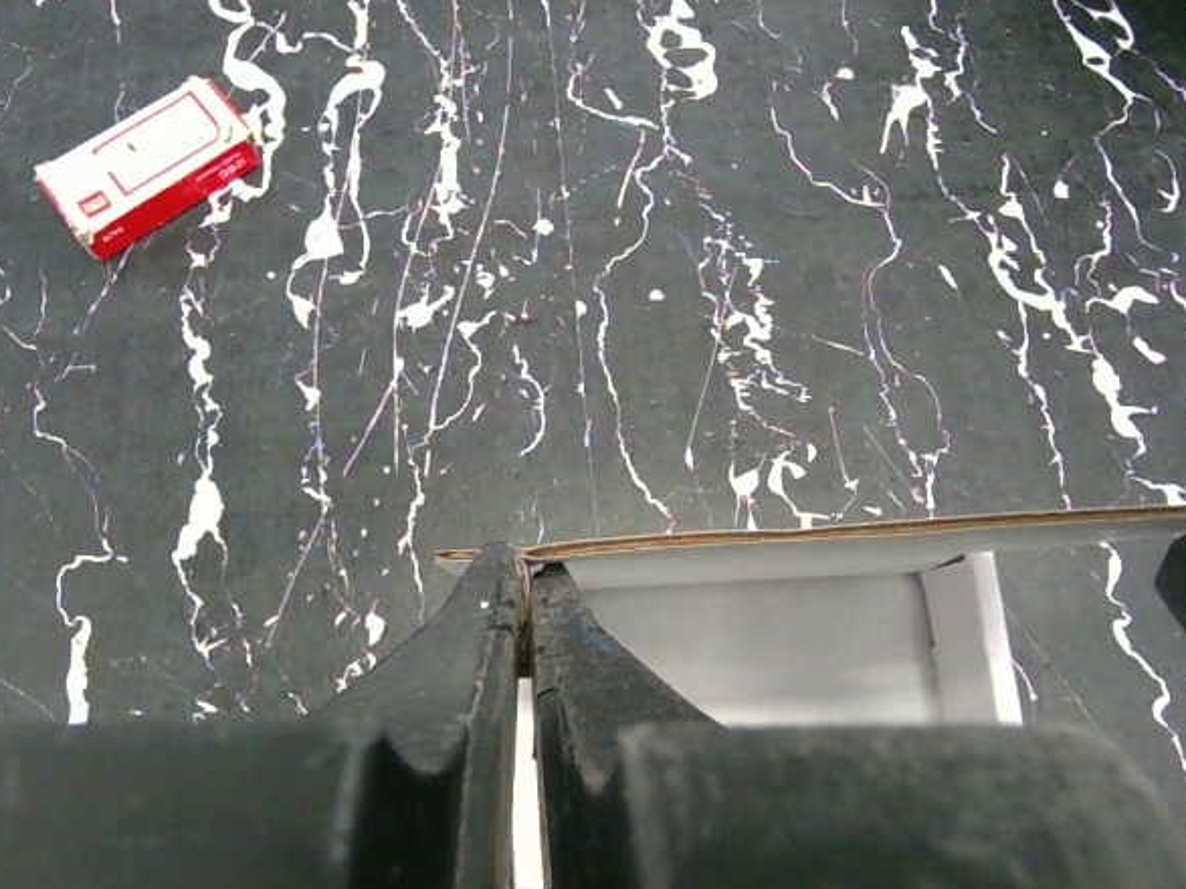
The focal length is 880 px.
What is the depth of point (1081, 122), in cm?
32.5
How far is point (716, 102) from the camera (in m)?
0.334
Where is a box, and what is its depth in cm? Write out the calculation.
Location: (146, 170)
Endpoints: (63, 219), (236, 112)
Apparent span = √((236 - 63)² + (219 - 112)²) = 203 px
Physical span ≈ 7.2 cm
Distance = focal length × physical span / apparent span = 880 × 7.2 / 203 = 31.2 cm
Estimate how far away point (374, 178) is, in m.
0.325
